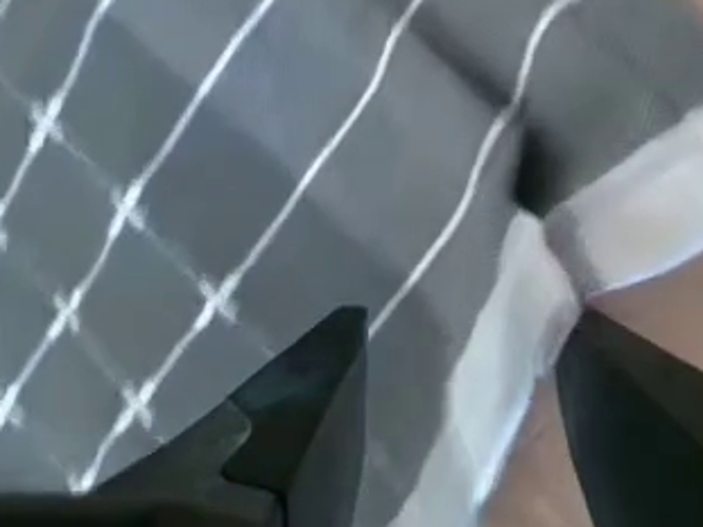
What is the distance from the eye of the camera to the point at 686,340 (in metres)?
0.13

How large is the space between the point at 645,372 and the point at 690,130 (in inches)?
2.18

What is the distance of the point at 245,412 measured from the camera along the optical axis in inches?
2.76

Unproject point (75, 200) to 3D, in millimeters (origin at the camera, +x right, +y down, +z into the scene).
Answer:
(-66, -15, 180)

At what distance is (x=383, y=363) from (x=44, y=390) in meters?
0.10

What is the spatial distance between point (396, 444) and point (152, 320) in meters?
0.07

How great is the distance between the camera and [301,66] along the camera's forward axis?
0.491 ft

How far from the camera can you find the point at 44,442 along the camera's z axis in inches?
7.73

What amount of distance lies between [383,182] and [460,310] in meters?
0.03

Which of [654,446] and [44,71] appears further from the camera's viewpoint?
[44,71]

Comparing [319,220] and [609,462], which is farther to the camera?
[319,220]

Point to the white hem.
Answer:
(507, 347)

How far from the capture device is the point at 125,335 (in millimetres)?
180

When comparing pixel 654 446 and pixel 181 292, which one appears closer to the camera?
pixel 654 446

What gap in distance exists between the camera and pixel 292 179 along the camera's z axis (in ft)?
0.51

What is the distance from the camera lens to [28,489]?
20.0 cm

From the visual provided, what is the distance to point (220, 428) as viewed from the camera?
0.07 metres

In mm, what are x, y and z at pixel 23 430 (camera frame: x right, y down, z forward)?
(-84, 43, 199)
